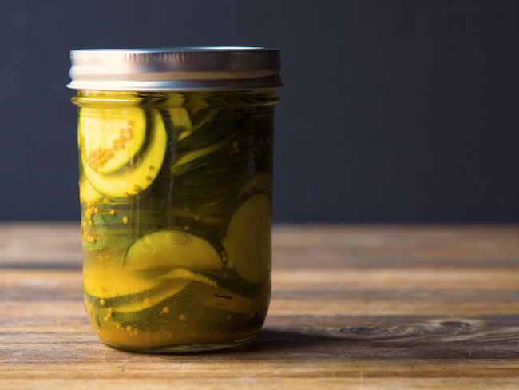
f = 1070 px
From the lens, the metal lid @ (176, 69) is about 0.438 m away.
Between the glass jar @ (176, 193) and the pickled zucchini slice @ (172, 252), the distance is 0.025 m.
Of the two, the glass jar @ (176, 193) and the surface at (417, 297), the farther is the surface at (417, 297).
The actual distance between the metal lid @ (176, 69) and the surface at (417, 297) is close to 0.202 m.
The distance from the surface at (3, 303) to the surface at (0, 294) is 0.019 m.
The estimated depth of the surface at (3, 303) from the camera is 0.552 m.
